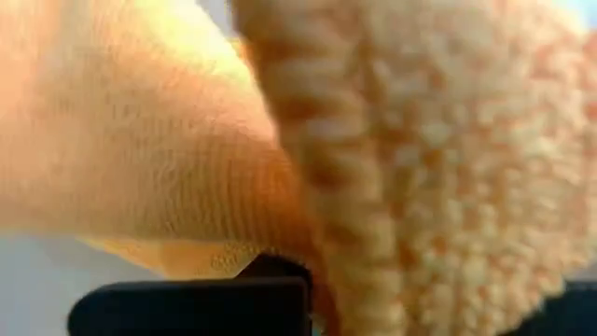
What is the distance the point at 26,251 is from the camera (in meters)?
0.127

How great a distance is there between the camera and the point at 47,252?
0.420 ft

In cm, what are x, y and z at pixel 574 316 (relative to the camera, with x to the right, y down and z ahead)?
(3.3, 1.8, 3.6)

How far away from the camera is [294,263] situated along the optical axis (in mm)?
66

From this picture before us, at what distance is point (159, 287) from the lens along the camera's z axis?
0.119 ft

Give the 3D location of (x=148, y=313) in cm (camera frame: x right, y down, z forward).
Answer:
(-1.8, 1.7, 3.5)

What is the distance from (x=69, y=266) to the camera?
5.14 inches

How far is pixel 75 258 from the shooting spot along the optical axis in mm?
130

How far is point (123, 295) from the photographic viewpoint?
0.035 metres

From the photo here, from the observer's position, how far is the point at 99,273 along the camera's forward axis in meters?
0.133

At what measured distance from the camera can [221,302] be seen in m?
0.035

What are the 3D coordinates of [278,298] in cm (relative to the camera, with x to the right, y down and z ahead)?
(-0.2, 1.5, 3.5)
